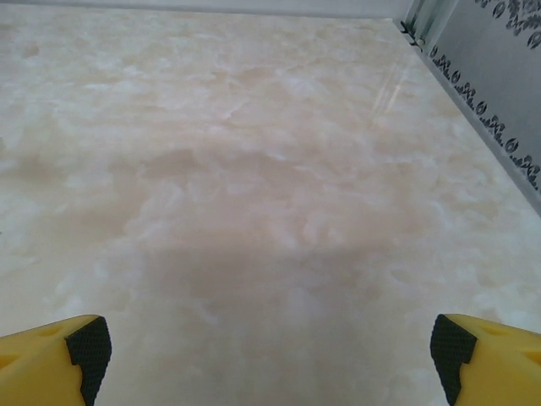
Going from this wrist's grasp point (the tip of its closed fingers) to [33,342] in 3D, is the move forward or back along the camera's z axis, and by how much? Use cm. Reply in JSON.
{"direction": "back", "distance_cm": 2.0}

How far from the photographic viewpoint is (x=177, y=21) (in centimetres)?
33.6

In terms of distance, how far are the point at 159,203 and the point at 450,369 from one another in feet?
0.561

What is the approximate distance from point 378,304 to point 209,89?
0.687 ft

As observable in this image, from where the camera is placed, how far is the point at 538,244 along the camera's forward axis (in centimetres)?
22.2

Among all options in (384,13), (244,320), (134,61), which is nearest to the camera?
(244,320)

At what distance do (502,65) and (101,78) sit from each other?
389mm

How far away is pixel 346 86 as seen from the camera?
304 millimetres

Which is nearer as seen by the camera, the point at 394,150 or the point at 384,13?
the point at 394,150

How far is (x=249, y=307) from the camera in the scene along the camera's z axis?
17.3cm

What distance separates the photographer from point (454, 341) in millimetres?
84

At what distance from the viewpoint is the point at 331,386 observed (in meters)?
0.156

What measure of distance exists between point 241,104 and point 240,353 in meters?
0.189

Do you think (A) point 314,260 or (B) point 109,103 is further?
(B) point 109,103

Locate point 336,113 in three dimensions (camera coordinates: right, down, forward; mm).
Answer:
(55, -78, 278)

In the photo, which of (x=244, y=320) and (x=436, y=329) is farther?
(x=244, y=320)

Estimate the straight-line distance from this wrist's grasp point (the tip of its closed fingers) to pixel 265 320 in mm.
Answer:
80

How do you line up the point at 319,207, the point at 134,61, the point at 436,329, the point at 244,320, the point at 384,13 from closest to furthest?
the point at 436,329 < the point at 244,320 < the point at 319,207 < the point at 134,61 < the point at 384,13

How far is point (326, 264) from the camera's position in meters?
0.194

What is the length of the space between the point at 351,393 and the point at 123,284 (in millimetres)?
125

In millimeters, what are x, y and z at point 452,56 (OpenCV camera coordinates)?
(225, -186, 407)

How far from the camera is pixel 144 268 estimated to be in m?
0.178

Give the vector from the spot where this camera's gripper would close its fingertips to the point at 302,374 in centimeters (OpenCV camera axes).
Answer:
(1.4, 4.4, 6.4)

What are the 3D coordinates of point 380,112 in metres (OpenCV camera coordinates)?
(0.095, -0.081, 0.287)

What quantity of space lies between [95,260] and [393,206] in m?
0.186

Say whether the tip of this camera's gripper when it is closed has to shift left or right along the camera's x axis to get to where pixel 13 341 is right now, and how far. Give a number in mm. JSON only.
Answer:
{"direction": "left", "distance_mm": 59}

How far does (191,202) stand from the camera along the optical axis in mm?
207
